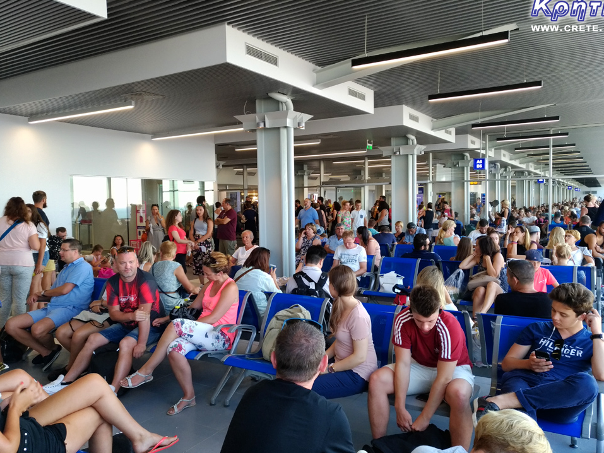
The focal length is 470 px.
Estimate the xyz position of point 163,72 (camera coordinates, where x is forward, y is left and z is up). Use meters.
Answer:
(6.35, 1.87, 2.08)

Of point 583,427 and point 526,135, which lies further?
point 526,135

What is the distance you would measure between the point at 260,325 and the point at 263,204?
14.1 ft

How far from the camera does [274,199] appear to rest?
8151 mm

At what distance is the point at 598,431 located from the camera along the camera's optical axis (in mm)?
2625

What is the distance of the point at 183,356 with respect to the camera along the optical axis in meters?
3.73

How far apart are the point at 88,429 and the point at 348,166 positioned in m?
23.6

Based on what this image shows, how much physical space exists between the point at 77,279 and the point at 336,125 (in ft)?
26.7

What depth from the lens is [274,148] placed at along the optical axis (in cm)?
816

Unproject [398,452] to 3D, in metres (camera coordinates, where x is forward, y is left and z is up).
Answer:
(2.50, -0.51, -1.20)

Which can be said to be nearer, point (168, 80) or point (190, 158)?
point (168, 80)

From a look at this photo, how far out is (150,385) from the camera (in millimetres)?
4251

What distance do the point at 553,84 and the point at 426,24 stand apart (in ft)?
15.9

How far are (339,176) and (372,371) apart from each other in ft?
101

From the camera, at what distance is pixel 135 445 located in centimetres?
266

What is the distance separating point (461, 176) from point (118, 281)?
18.5m

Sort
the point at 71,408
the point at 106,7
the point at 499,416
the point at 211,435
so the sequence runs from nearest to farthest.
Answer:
the point at 499,416, the point at 71,408, the point at 211,435, the point at 106,7

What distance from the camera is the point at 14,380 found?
2522 mm

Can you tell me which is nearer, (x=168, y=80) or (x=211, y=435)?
(x=211, y=435)

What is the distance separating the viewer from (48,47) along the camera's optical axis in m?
6.57

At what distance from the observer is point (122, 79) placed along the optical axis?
675 cm

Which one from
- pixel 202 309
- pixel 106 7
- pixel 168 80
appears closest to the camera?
pixel 202 309

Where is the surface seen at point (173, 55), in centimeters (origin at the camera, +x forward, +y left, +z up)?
(624, 170, 226)
